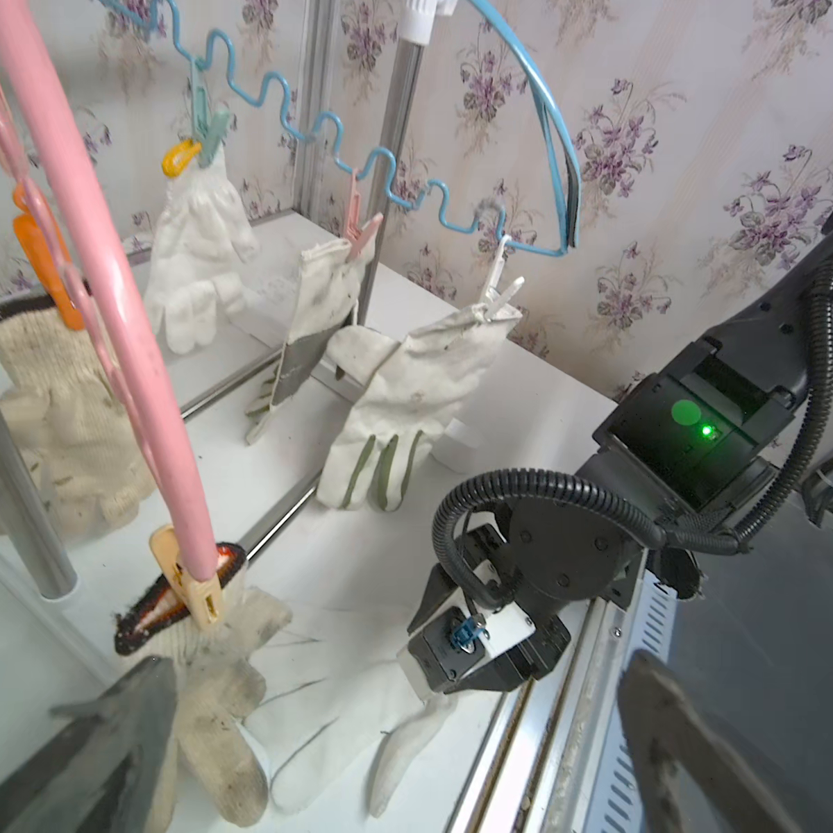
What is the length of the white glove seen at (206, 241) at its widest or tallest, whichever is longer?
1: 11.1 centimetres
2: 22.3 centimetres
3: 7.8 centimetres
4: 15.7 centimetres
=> 2
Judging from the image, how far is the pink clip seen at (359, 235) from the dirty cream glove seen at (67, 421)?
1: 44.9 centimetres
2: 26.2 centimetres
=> 2
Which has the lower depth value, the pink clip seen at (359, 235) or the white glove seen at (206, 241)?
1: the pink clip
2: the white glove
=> 1
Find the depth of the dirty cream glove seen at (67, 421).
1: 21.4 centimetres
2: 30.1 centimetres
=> 2
